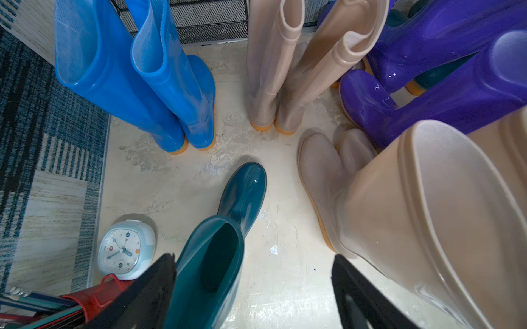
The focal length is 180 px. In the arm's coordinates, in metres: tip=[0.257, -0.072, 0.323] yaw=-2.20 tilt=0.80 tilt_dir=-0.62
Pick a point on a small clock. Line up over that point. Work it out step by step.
Small clock: at (127, 249)
Going straight down, the gripper lands at: (256, 237)
Offset right in the image ≈ -0.249 m
Offset up in the image ≈ -0.019 m
Image right, in the arm's axes = (cos(yaw), sin(yaw)) = (cos(-2.20), sin(-2.20)) = (-0.589, -0.808)
Image up, in the arm's axes = (-sin(yaw), cos(yaw)) = (0.808, -0.589)
Move = offset right × image right + offset up × image up = -0.249 × (-0.589, -0.808) + (-0.019) × (0.808, -0.589) = (0.131, 0.212) m
Target = tip + move = (0.257, -0.072) + (0.131, 0.212) = (0.388, 0.140) m
Length of the move = √(0.131² + 0.212²) = 0.249 m
Lined up already (within 0.02 m)? 0.249 ≥ 0.02, so no
